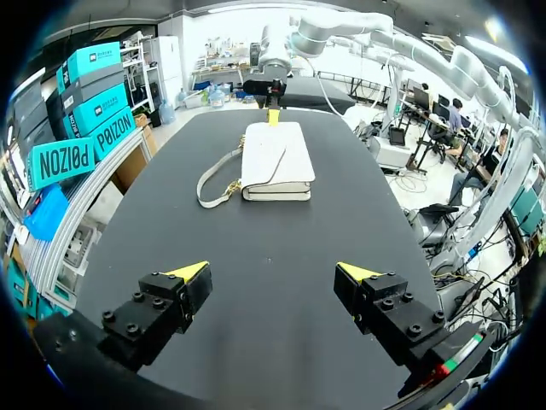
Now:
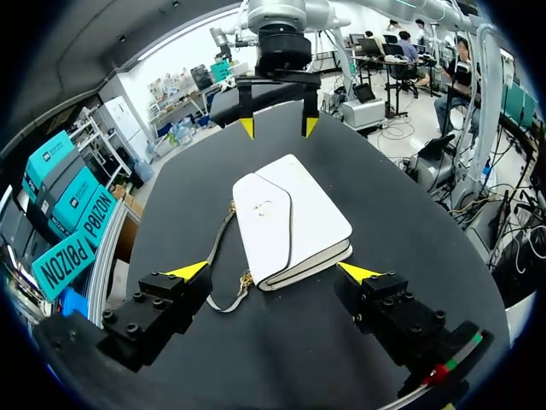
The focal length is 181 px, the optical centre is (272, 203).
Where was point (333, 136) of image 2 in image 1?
[357, 158]
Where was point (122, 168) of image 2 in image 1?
[147, 103]
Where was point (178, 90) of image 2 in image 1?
[231, 55]
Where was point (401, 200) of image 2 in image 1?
[391, 229]
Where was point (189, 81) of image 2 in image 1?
[245, 52]
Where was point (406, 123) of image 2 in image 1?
[421, 180]
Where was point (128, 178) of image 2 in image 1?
[149, 113]
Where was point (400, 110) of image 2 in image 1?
[421, 167]
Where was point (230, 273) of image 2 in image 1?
[232, 226]
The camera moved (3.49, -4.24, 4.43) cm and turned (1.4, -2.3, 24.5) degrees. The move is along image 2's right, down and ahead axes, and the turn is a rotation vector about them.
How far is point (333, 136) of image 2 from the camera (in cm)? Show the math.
Same point in image 1: (357, 158)
Lens distortion: too large to triangulate
Estimated depth ≈ 44.1 cm
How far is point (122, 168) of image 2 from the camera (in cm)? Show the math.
Same point in image 1: (147, 103)
Lens distortion: too large to triangulate
Estimated depth ≈ 266.9 cm
